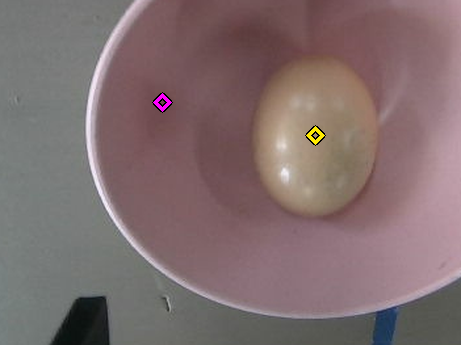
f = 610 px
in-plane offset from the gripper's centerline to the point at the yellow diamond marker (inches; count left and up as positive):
(-0.4, +1.6)
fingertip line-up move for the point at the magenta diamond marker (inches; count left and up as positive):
(+1.5, +1.9)
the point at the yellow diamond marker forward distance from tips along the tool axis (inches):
1.4
